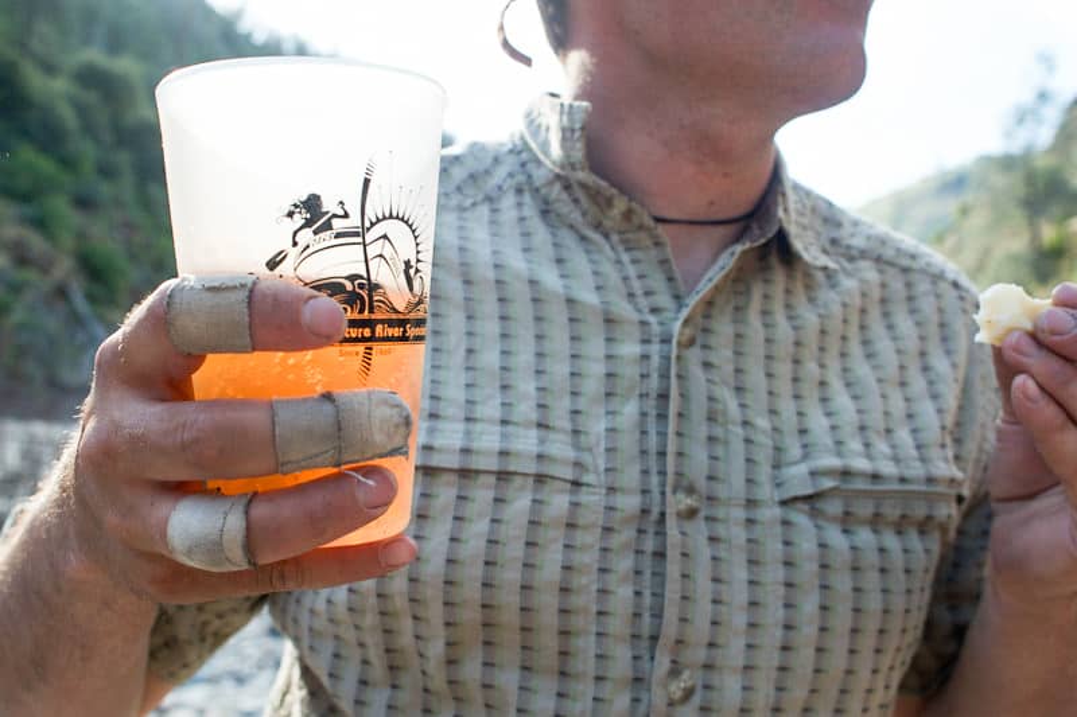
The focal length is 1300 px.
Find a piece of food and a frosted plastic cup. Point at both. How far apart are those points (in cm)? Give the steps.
Piece of food: pixel (1006, 312), depth ≈ 54.9 cm
Frosted plastic cup: pixel (310, 223), depth ≈ 39.5 cm
Offset in the image plane ≈ 26.8 cm
Depth offset = 54.9 - 39.5 = 15.4 cm
Straight-line distance = √(offset in the image plane² + depth offset²) = √(26.8² + 15.4²) = 30.9 cm
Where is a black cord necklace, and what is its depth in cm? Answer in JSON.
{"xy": [722, 218], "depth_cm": 67.4}
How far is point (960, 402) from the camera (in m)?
0.666
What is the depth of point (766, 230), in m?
0.654
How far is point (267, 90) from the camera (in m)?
0.392
